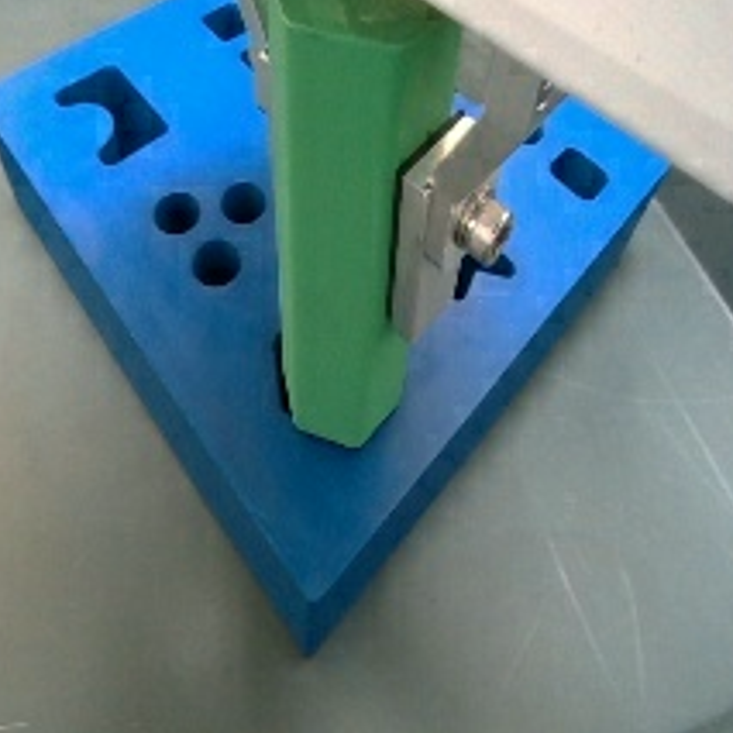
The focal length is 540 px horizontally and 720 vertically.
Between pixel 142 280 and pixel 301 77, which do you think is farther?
pixel 142 280

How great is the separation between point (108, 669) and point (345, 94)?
162 mm

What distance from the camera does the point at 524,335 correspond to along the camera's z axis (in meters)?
0.200

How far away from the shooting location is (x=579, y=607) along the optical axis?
0.686 feet

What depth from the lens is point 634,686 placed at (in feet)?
0.652

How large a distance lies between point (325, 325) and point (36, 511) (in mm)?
139

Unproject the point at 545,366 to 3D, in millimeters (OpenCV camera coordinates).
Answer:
(84, 0, 257)

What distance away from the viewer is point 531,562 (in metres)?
0.214

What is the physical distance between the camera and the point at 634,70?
6.7 centimetres

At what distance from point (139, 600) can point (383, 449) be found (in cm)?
9.9

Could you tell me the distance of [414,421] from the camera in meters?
0.178

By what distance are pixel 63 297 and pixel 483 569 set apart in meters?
0.207

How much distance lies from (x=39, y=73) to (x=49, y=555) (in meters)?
0.163

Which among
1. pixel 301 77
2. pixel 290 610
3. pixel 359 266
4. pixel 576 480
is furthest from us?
pixel 576 480

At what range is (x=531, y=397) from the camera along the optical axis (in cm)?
24.9

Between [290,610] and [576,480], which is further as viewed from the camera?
[576,480]

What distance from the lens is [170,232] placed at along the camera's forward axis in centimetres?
21.8

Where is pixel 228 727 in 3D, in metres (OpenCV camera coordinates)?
(-0.046, 0.090, 0.176)

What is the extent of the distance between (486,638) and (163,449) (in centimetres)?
13.7

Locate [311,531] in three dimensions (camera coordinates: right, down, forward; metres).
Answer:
(-0.016, 0.036, 0.158)

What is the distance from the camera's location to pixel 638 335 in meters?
0.273

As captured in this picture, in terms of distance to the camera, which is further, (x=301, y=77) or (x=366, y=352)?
(x=366, y=352)

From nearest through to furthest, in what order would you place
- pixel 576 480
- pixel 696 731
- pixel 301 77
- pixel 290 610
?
pixel 301 77 < pixel 290 610 < pixel 696 731 < pixel 576 480
